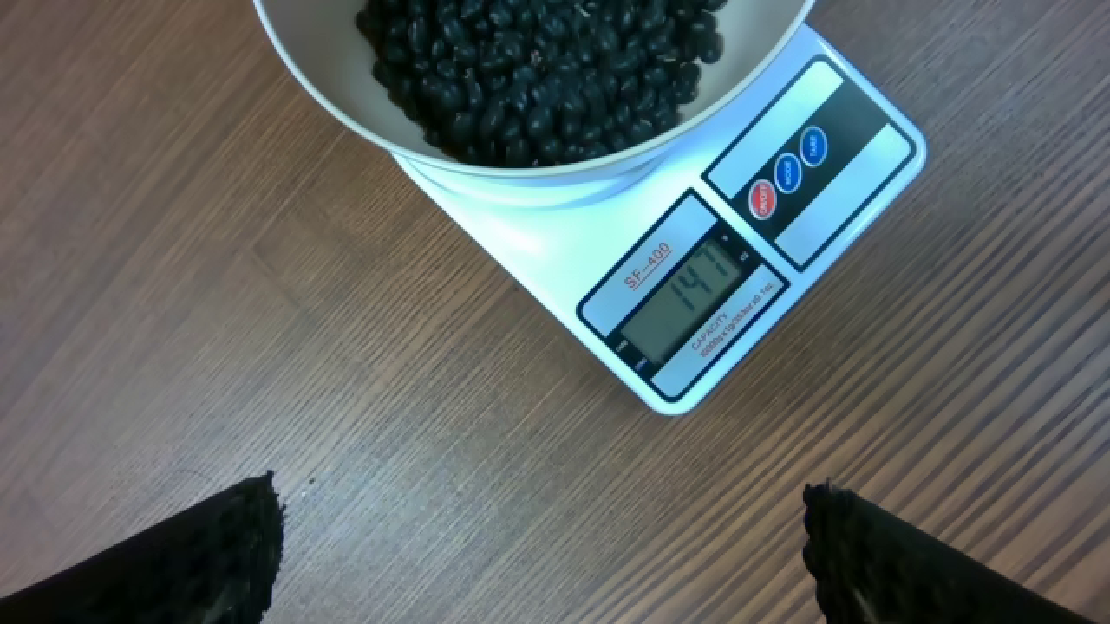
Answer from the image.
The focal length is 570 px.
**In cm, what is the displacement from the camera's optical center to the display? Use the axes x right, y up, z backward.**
(5.8, 1.3, -22.3)

